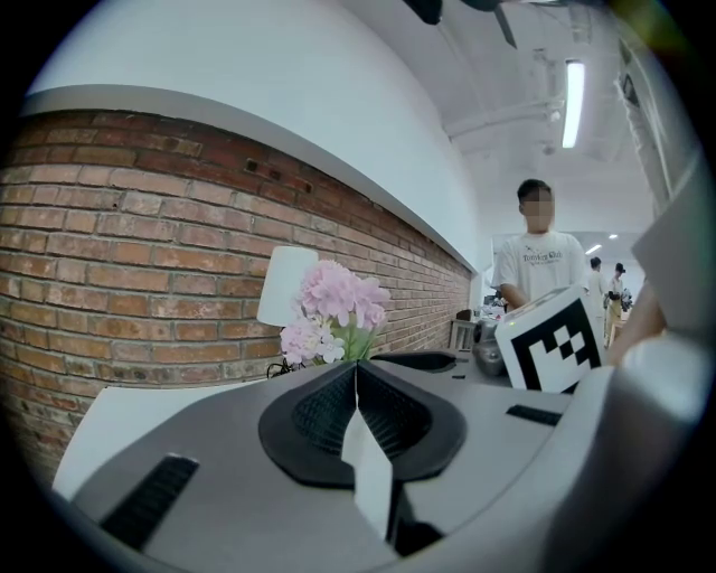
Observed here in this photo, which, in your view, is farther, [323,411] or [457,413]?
[323,411]

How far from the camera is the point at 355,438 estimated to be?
0.267 metres

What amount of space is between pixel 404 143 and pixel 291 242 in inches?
29.03

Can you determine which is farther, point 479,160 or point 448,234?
point 479,160

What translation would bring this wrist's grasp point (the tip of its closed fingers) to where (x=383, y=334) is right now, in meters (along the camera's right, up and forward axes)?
(0.132, -0.207, 0.722)

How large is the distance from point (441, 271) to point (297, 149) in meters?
1.407

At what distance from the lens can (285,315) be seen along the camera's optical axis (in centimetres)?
33.0

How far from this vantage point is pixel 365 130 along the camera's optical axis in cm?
48.6

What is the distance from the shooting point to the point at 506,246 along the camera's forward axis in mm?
708

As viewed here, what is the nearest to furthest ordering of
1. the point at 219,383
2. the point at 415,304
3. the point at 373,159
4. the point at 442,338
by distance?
1. the point at 219,383
2. the point at 373,159
3. the point at 415,304
4. the point at 442,338

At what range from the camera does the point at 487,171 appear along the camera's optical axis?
207.5cm

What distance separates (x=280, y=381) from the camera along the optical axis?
0.079m

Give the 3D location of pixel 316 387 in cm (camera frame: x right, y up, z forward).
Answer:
(-1.9, -5.1, 7.3)

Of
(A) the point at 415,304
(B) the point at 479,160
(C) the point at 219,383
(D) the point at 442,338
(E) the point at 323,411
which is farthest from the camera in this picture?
(B) the point at 479,160

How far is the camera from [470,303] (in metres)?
2.528

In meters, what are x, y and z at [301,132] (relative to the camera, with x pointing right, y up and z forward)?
(-0.138, 0.383, 0.335)

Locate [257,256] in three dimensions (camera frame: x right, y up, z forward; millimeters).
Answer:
(-269, 72, 425)

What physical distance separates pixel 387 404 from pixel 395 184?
0.737m

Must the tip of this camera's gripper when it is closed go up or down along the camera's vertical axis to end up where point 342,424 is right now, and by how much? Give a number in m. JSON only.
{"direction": "down", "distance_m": 0.039}

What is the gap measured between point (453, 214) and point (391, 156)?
2.971ft

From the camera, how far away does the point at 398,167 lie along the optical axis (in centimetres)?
64.4

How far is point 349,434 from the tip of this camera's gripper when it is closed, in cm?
30.5

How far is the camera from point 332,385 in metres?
0.083

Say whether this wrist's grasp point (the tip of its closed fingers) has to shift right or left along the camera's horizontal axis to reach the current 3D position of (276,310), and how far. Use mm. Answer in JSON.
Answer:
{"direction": "left", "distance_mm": 171}

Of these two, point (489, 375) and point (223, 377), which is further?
point (223, 377)

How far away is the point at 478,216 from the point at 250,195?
10.576ft

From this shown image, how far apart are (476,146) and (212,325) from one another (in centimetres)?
318.3
